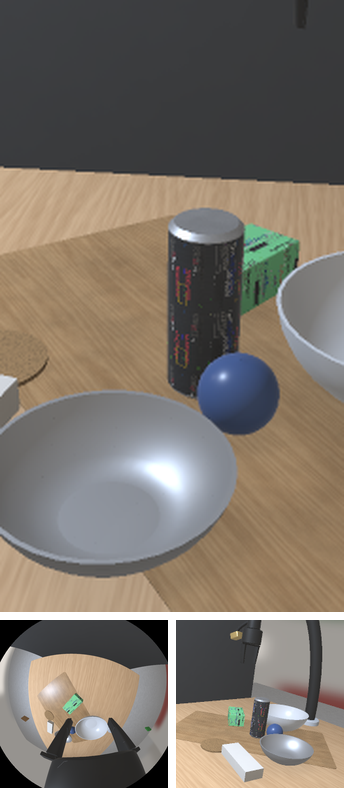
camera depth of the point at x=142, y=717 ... 128.3 cm
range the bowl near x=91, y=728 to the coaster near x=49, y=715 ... 32.7 cm
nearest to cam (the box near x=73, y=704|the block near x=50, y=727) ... the box
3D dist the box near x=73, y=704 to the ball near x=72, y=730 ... 18.6 cm
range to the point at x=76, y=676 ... 28.7 cm
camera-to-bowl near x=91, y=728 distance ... 39.0 cm
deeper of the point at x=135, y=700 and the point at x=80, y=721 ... the point at x=135, y=700
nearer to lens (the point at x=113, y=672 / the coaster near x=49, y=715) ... the point at x=113, y=672
